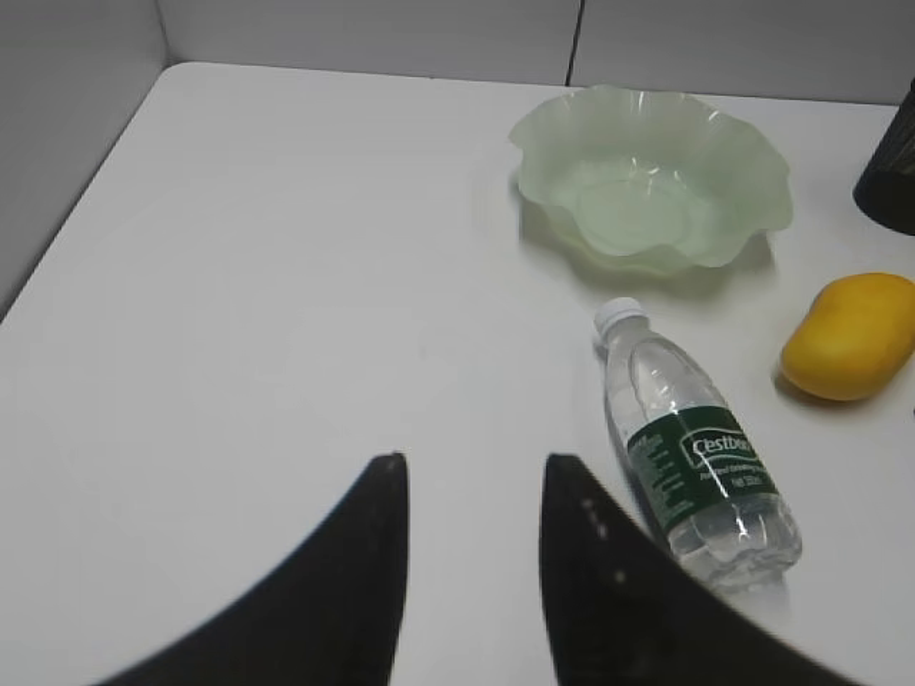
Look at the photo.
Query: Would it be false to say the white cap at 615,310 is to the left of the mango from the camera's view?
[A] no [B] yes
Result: A
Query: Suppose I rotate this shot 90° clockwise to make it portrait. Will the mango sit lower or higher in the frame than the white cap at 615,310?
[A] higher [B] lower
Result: B
